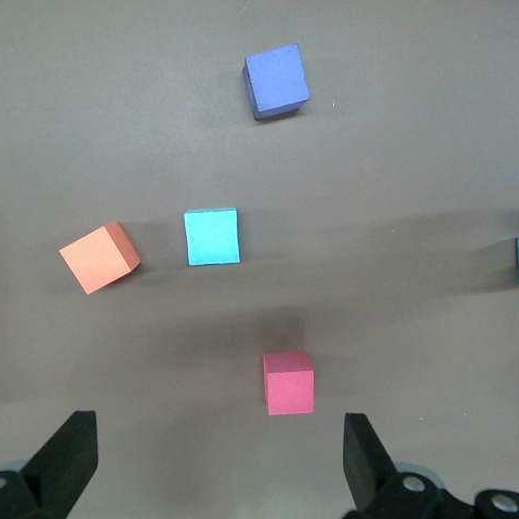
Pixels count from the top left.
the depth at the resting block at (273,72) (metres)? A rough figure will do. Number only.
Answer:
0.45
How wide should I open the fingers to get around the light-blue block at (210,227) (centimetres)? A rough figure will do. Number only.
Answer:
6
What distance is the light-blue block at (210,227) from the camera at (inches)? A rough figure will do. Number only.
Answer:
19
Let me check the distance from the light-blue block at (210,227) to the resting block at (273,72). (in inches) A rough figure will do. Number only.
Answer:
7
